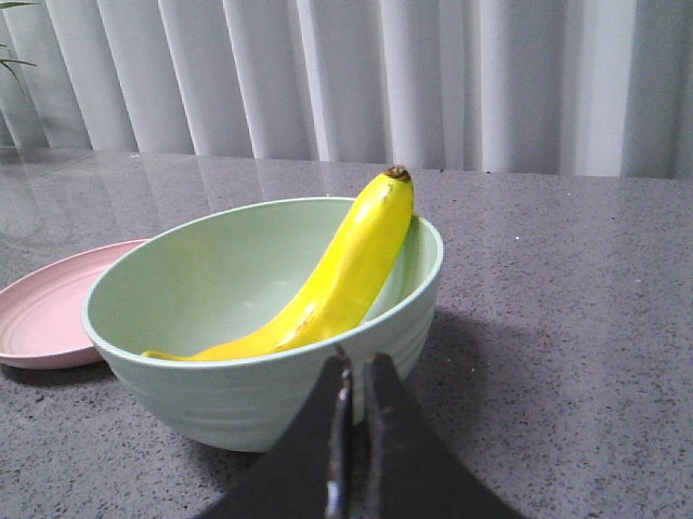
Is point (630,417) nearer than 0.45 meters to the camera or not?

yes

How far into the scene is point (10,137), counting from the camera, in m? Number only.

1.248

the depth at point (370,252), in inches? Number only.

12.5

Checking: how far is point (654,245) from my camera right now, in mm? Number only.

455

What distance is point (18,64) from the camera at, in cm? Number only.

112.6

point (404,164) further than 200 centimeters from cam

no

